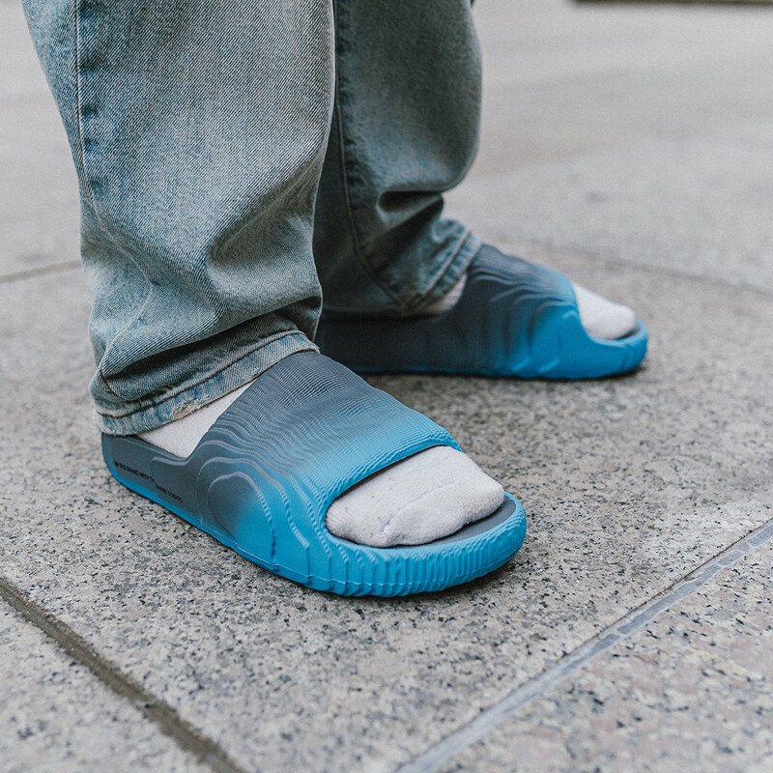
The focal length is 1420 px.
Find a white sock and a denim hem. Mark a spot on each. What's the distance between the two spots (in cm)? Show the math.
White sock: at (383, 495), depth ≈ 80.2 cm
Denim hem: at (202, 388), depth ≈ 86.6 cm
Offset in the image plane ≈ 12.5 cm
Depth offset = 86.6 - 80.2 = 6.4 cm
Straight-line distance = sqrt(offset in the image plane^2 + depth offset^2) = sqrt(12.5^2 + 6.4^2) = 14.0 cm
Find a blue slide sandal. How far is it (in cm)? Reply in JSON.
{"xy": [305, 476], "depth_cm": 80.8}
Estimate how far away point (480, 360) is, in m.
1.084
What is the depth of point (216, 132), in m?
0.813
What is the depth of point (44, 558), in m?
0.830
